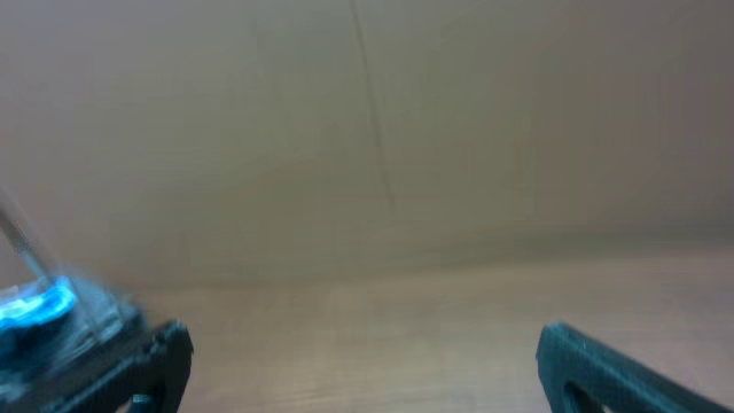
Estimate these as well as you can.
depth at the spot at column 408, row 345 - 50.3 cm
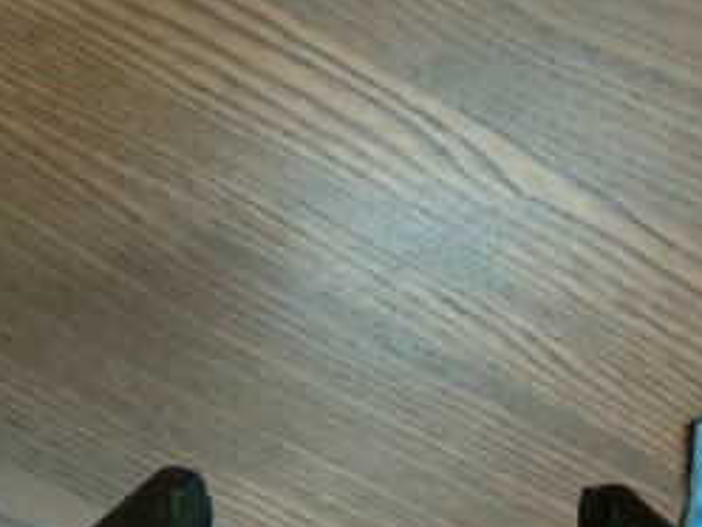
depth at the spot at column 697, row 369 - 31.5 cm
